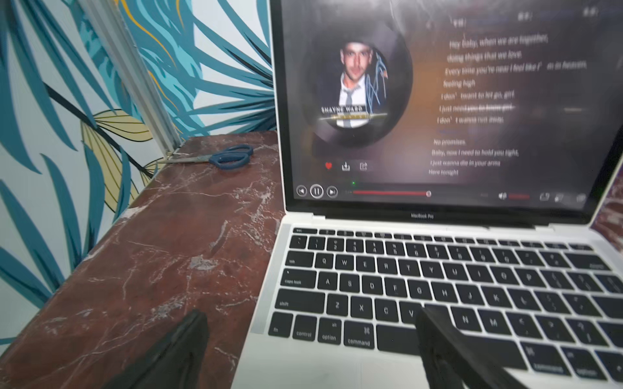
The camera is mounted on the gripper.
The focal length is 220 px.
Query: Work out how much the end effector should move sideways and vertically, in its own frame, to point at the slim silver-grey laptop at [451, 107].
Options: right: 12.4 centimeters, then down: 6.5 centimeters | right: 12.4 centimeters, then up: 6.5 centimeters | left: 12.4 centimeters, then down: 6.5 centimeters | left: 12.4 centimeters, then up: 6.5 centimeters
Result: right: 12.4 centimeters, then up: 6.5 centimeters
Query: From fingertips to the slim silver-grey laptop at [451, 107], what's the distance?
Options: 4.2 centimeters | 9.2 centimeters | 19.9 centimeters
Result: 19.9 centimeters
